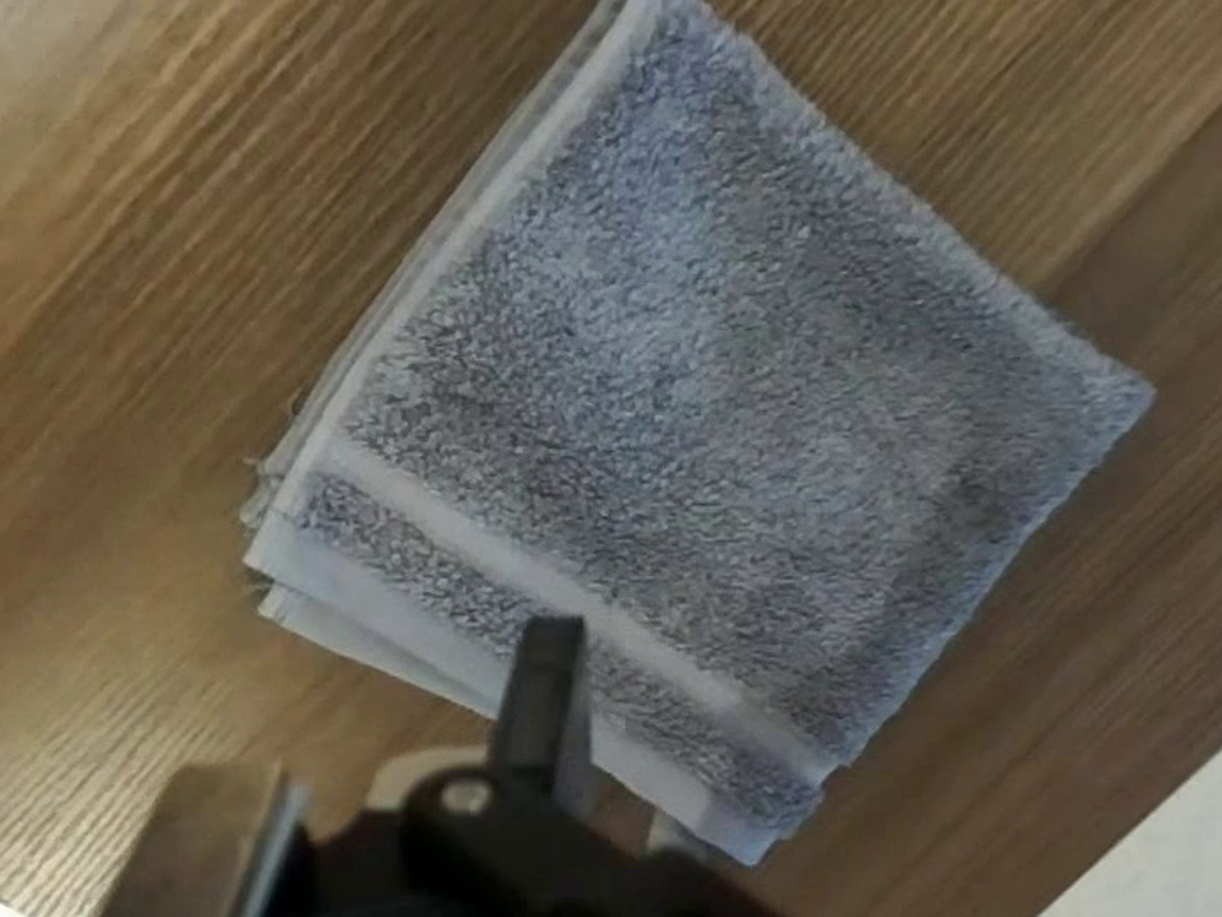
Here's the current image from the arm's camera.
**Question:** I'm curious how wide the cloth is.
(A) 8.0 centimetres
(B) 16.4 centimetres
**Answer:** B

